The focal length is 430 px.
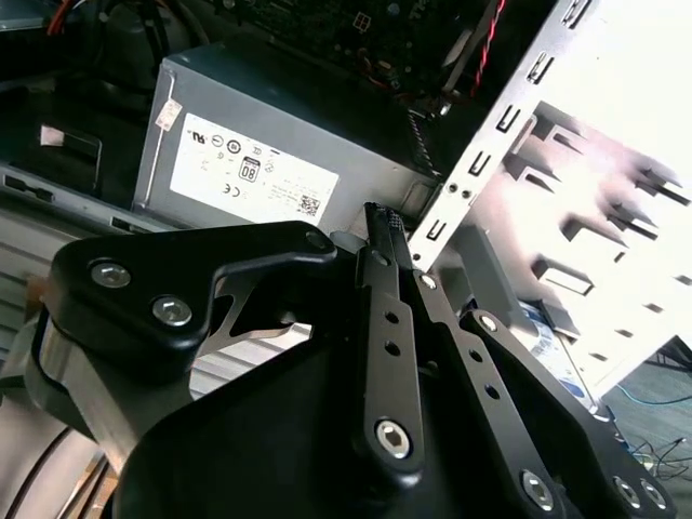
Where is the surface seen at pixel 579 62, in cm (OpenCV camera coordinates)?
(17.8, -14.9, 32.3)

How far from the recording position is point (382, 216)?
0.159 m

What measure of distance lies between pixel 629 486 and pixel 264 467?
6.7cm

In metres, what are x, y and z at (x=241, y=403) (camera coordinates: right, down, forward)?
(-0.017, 0.024, 0.068)

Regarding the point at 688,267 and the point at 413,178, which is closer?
the point at 413,178

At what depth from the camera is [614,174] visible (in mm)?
363

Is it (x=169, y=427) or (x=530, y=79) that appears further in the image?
(x=530, y=79)

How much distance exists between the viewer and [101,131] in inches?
12.54

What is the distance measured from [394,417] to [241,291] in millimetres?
47

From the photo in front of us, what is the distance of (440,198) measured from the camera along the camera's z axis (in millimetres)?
200

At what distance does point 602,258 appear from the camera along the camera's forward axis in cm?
40.5

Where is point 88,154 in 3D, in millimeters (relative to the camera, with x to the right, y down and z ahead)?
(-129, -52, 213)

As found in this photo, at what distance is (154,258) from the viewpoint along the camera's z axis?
0.084 m

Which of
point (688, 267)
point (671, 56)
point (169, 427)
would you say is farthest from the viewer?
point (688, 267)

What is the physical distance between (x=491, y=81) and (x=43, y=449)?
48.2 cm

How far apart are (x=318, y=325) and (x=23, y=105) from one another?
30.1 cm

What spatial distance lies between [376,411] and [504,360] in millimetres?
53

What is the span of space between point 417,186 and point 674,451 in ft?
7.709

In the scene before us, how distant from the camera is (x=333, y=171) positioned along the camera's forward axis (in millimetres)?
211

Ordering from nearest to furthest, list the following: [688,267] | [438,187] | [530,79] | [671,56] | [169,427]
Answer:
[169,427], [530,79], [438,187], [671,56], [688,267]

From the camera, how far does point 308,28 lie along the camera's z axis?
0.301 meters

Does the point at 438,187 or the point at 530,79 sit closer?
the point at 530,79

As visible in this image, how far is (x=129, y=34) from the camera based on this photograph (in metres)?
0.314
